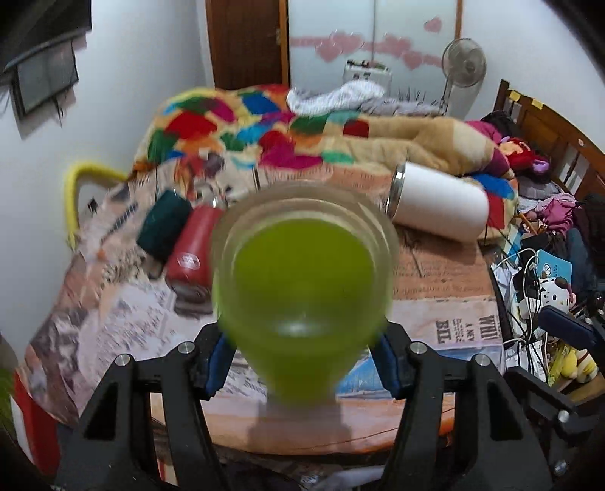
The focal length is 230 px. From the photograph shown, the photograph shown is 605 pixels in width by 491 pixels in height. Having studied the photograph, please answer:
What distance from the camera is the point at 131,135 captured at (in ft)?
3.789

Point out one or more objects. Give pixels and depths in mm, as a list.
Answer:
- dark green cup [163,223]: 262 mm
- red bottle [193,253]: 229 mm

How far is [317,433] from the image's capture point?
0.533 feet

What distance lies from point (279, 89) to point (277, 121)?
0.338 m

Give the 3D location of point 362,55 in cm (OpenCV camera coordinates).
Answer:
(50.2, -157.2, 141.6)

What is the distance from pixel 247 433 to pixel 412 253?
0.934ft

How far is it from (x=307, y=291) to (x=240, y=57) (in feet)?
9.360

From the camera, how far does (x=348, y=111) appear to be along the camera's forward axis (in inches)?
27.22

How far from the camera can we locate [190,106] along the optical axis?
0.639 m

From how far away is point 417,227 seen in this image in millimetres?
285

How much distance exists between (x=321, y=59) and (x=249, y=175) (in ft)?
5.638

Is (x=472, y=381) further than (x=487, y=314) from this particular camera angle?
No

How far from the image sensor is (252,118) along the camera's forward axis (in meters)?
0.783

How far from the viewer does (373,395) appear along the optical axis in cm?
18.3

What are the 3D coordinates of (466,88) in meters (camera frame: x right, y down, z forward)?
(1.379, -1.305, 1.247)

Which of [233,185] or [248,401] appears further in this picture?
[233,185]

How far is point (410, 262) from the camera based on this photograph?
27.4 centimetres

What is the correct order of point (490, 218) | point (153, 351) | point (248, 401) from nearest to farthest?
point (248, 401) → point (153, 351) → point (490, 218)
